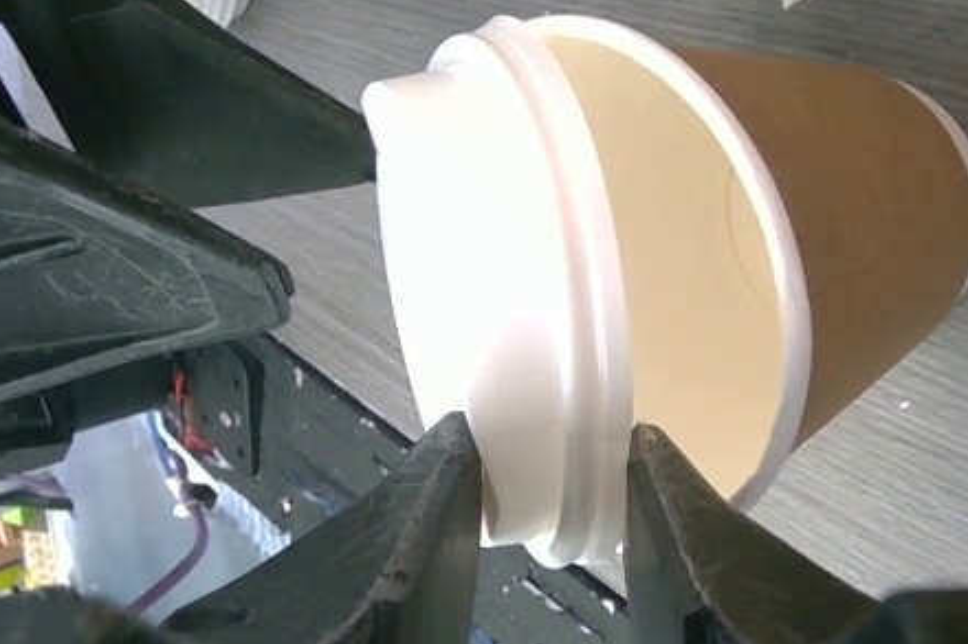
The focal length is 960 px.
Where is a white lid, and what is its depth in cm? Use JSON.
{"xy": [493, 187], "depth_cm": 12.0}
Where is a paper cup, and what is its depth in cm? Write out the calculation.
Pixel: (687, 223)
Endpoints: (596, 21), (772, 478)
Apparent span = √((772 - 596)² + (478 - 21)²) = 490 px
Physical span ≈ 7.0 cm
Depth = focal length × physical span / apparent span = 960 × 7.0 / 490 = 13.7 cm
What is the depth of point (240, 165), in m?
0.218
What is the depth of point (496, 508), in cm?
12.9
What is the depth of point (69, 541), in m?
0.823
